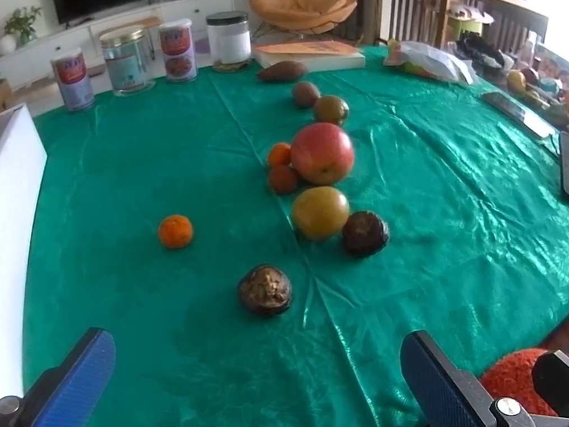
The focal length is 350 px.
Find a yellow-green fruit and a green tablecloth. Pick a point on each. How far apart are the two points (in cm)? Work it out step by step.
Yellow-green fruit: at (320, 213), depth ~ 28.7 cm
Green tablecloth: at (456, 210), depth ~ 33.0 cm
Difference in the image plane ~ 16.4 cm
Depth difference = 33.0 - 28.7 = 4.3 cm
Straight-line distance = sqrt(difference in the image plane**2 + depth difference**2) = sqrt(16.4**2 + 4.3**2) = 17.0 cm
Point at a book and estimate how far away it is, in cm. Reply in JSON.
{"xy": [308, 56], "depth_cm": 59.9}
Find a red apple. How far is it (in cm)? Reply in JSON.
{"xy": [322, 152], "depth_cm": 32.6}
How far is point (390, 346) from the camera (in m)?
0.236
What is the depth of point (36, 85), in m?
2.162
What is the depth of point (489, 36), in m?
2.291
